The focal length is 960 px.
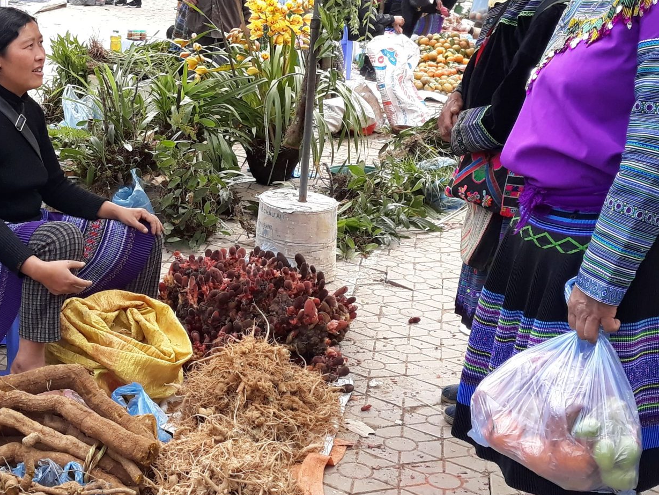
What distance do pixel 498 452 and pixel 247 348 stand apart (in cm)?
154

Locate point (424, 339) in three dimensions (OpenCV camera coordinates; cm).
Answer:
(44, 43, 459)

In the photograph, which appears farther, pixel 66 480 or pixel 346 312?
pixel 346 312

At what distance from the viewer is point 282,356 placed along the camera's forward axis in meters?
3.75

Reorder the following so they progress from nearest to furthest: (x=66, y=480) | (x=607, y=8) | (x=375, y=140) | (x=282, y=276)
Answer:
1. (x=607, y=8)
2. (x=66, y=480)
3. (x=282, y=276)
4. (x=375, y=140)

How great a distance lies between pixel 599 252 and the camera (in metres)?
2.09

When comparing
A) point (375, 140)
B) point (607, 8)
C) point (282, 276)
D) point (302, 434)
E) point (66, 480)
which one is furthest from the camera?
point (375, 140)

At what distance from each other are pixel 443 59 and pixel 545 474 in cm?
830

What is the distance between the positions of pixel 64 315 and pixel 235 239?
203 cm

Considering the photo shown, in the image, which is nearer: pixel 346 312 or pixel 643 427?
pixel 643 427

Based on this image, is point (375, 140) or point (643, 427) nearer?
point (643, 427)

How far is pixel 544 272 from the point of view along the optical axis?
2.27m

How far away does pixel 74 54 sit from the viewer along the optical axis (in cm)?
616

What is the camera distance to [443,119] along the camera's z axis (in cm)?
339

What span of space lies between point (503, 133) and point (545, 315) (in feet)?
3.18

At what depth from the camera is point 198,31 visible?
762cm

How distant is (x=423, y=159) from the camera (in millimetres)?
6886

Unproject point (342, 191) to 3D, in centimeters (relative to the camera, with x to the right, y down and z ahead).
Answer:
(8, -35, 610)

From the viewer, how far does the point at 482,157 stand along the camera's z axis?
10.6 ft

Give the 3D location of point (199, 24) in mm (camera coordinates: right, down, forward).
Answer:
(-1048, -1798, 7600)

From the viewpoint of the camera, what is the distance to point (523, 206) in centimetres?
234

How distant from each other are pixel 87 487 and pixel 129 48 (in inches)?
166

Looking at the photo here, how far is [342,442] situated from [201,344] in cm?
77
